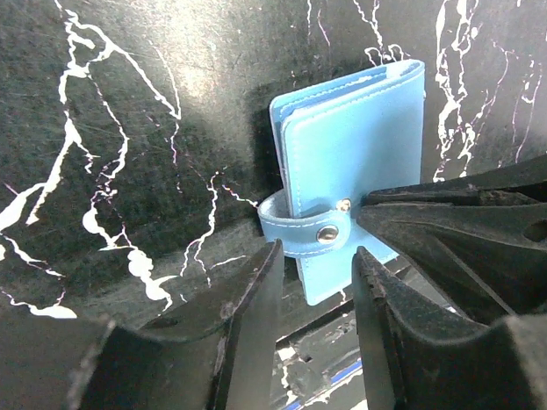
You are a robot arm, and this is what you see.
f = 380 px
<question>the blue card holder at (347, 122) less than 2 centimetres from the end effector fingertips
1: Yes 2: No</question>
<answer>2</answer>
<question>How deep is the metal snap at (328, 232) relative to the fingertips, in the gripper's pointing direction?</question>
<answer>1 centimetre</answer>
